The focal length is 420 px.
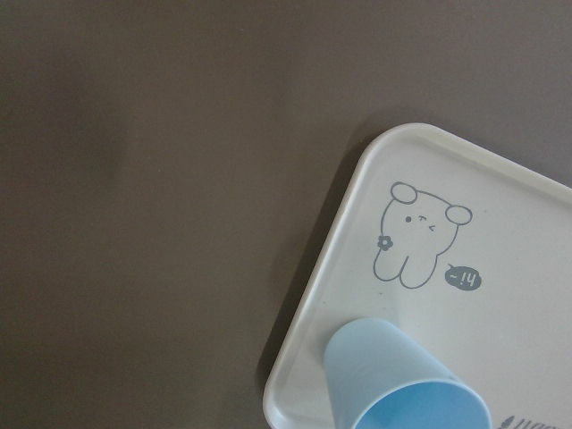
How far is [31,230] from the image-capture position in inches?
9.00

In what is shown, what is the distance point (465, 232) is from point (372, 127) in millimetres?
95

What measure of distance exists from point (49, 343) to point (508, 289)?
0.978 ft

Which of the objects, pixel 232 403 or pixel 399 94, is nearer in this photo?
pixel 399 94

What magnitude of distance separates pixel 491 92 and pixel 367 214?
4.15 inches

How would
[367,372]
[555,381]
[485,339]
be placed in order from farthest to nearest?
1. [555,381]
2. [485,339]
3. [367,372]

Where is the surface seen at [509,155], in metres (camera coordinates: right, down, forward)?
(0.143, -0.040, 0.265)

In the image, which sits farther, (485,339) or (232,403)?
(485,339)

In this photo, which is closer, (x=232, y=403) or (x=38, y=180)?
(x=38, y=180)

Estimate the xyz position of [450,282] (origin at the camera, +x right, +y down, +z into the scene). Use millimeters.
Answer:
(110, 44, 279)

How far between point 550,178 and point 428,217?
89 mm

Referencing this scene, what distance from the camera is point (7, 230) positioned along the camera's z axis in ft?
0.744

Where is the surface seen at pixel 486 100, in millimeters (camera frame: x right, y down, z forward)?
(122, -71, 254)

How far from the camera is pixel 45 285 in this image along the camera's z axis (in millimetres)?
237

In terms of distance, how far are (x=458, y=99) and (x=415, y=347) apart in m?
0.149

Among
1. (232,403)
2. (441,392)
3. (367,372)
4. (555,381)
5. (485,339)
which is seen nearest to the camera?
(367,372)

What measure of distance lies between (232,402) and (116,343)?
0.278 feet

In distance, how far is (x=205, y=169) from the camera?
236mm

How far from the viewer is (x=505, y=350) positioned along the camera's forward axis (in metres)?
0.300

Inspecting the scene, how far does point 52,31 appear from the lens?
0.681ft

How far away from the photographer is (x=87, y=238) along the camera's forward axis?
235 mm

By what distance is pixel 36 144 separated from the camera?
0.219 meters

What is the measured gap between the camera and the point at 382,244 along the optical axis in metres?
0.264
